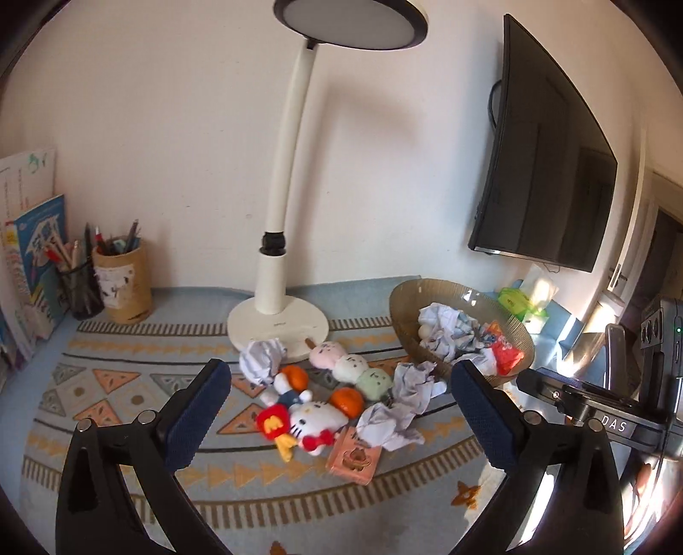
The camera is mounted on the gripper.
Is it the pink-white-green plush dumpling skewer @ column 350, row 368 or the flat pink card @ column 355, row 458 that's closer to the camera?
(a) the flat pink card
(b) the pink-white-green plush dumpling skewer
(a)
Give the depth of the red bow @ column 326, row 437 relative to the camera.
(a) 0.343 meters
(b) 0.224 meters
(b)
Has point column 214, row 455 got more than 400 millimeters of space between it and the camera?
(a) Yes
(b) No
(b)
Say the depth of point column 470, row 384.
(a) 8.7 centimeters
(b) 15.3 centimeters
(a)
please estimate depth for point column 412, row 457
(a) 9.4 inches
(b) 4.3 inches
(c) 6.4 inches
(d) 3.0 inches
(a)
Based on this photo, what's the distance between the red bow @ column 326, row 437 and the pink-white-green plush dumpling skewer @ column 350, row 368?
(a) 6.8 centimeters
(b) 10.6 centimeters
(b)
